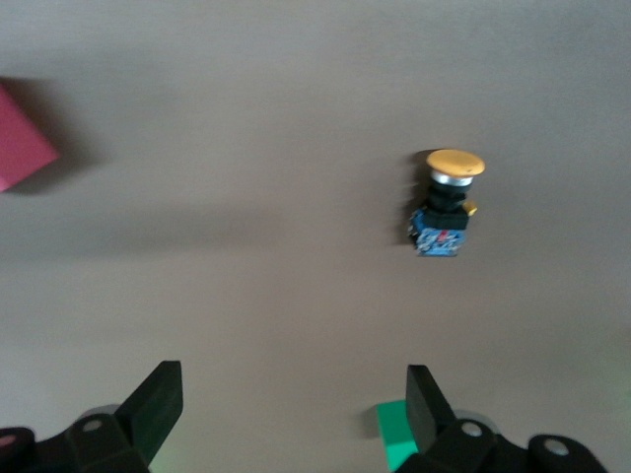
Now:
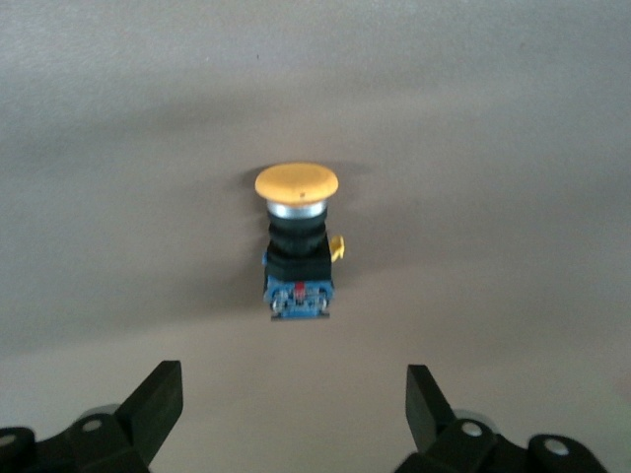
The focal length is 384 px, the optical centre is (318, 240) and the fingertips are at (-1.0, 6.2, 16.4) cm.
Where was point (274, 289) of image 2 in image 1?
[428, 233]
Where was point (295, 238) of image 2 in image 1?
[447, 199]
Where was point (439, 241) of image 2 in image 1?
[529, 211]
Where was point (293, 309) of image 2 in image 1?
[435, 249]
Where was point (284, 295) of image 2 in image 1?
[432, 238]
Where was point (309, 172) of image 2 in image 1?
[465, 157]
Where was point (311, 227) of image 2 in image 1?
[460, 192]
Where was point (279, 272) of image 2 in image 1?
[432, 222]
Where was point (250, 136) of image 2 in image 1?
[425, 129]
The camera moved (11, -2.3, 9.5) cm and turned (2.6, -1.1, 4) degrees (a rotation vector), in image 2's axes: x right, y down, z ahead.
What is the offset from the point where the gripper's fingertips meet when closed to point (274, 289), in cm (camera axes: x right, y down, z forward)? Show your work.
Same point in image 1: (428, 233)
Lens distortion: small
With the camera's turn undone = (428, 233) rotated by (-2.6, 1.1, -4) degrees = (436, 242)
Shift in x = 436 - 274 = 162 px
Pixels from centre = 436 - 318 = 118 px
Depth = (focal length * move right - pixels from centre * move ahead) / shift = (384 * 11 - 118 * 9.5) / 162 = (4224 - 1121) / 162 = 3103 / 162 = 19.2 cm
Right of the camera = (x - centre x) * depth / focal length = (274 - 318) * 19.2 / 384 = -2.2 cm
Down from the camera = (y - centre y) * depth / focal length = (289 - 240) * 19.2 / 384 = 2.4 cm
Offset = (right, down, depth) - fingertips = (-2.2, 2.4, 19.2) - (-1.0, 6.2, 16.4) = (-1.2, -3.8, 2.8) cm
Is that point where the fingertips would close? no
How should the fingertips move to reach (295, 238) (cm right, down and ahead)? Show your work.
Same point in image 1: (447, 199)
Lens distortion: small
With the camera's turn undone = (447, 199) rotated by (-2.6, 1.1, -4) degrees = (452, 207)
Shift in x = 452 - 295 = 157 px
Pixels from centre = 452 - 318 = 134 px
Depth = (focal length * move right - pixels from centre * move ahead) / shift = (384 * 11 - 134 * 9.5) / 157 = (4224 - 1273) / 157 = 2951 / 157 = 18.8 cm
Right of the camera = (x - centre x) * depth / focal length = (295 - 318) * 18.8 / 384 = -1.1 cm
Down from the camera = (y - centre y) * depth / focal length = (238 - 240) * 18.8 / 384 = -0.1 cm
Offset = (right, down, depth) - fingertips = (-1.1, -0.1, 18.8) - (-1.0, 6.2, 16.4) = (-0.1, -6.3, 2.4) cm
Is that point where the fingertips would close? no
